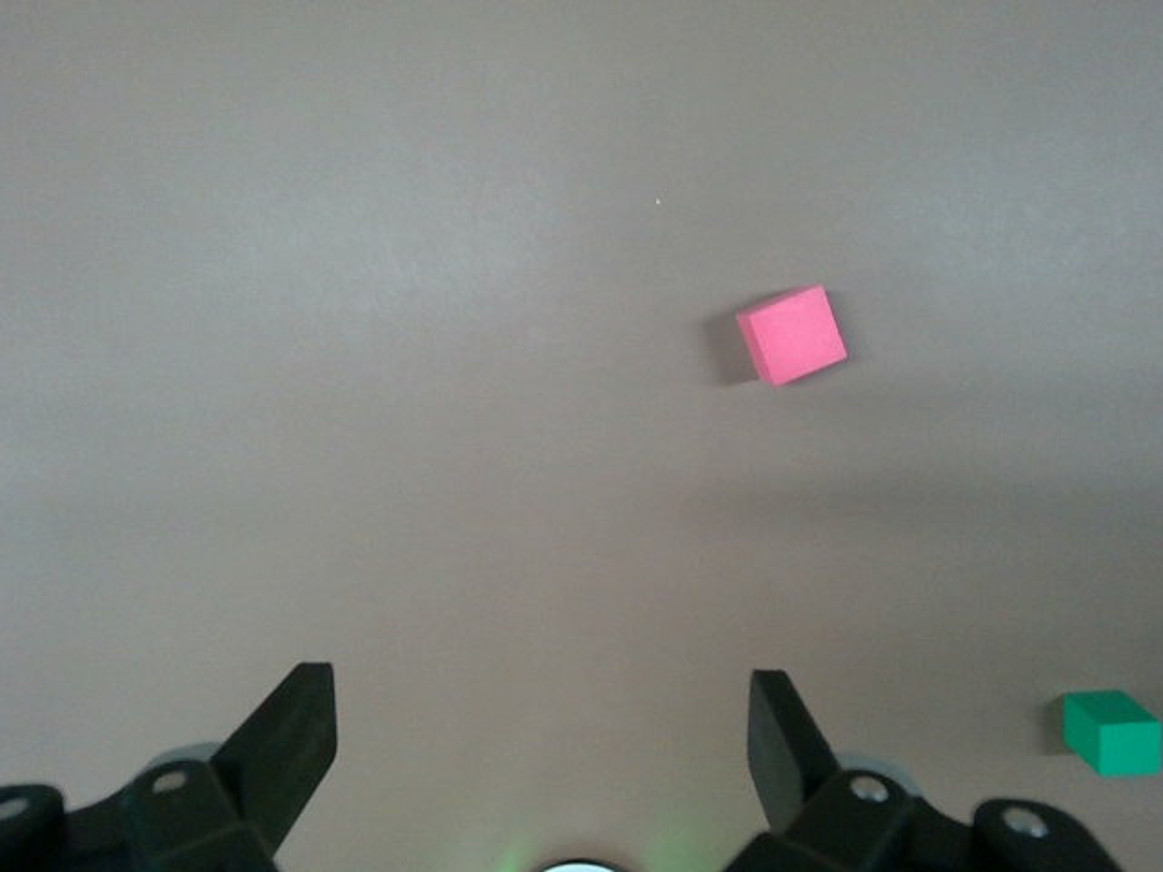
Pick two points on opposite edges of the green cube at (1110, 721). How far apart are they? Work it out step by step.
True size ≈ 7.2 cm
Opposite edges: (1110, 691), (1110, 776)
Size in pixels = 776 - 691 = 85 px
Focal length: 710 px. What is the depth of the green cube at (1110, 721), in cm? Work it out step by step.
Distance from the camera = focal length × true size / size in pixels = 710 × 7.2 / 85 = 60.1 cm
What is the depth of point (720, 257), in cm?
58.4
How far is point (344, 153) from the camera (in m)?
0.585
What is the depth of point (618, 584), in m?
0.644
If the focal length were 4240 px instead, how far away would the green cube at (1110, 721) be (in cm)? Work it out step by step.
Distance from the camera = focal length × true size / size in pixels = 4240 × 7.2 / 85 = 359.2 cm
